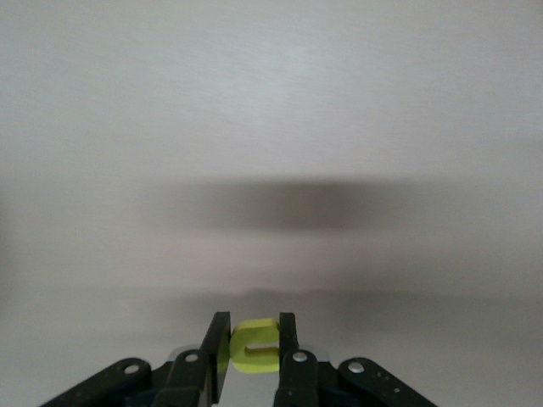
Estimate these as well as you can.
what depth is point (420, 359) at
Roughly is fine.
8 inches.
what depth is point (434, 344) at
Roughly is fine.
8 inches.
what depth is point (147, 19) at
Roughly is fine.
7 inches.
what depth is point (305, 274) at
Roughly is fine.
8 inches.
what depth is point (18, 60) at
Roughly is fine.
7 inches.
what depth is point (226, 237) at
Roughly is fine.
8 inches.
